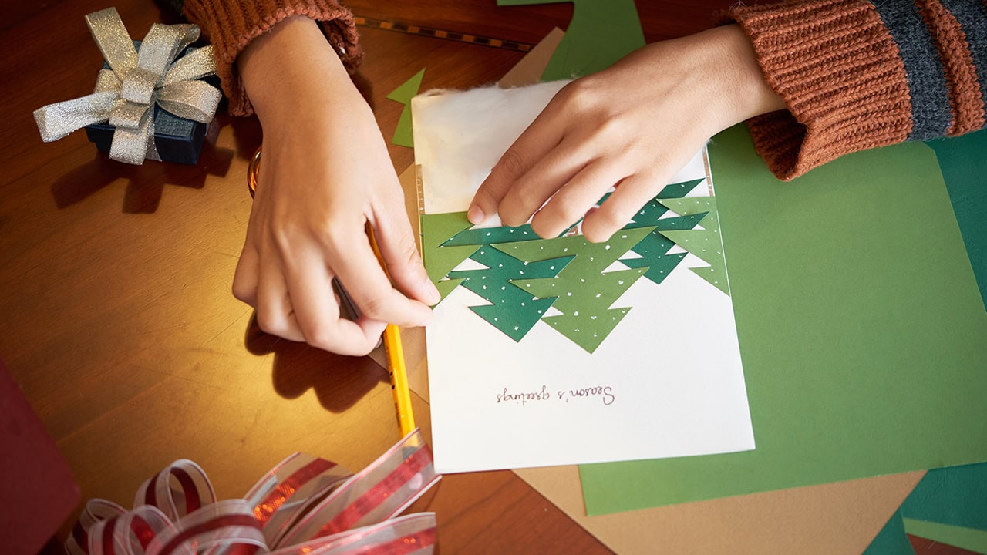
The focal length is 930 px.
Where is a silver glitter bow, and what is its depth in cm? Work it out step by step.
Pixel: (137, 87)
Endpoints: (42, 134), (210, 49)
Size in the image = √((210 - 42)² + (134 - 49)²) = 188 px
Actual size ≈ 9.1 cm
Depth = focal length × actual size / size in the image = 930 × 9.1 / 188 = 45.0 cm
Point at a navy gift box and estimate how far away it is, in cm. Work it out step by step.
Pixel: (165, 130)
Endpoints: (86, 133), (208, 126)
Size in the image = √((208 - 86)² + (133 - 126)²) = 122 px
Actual size ≈ 6.0 cm
Depth = focal length × actual size / size in the image = 930 × 6.0 / 122 = 45.7 cm
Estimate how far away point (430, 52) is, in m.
0.492
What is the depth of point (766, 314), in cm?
43.7
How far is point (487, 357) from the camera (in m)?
0.433
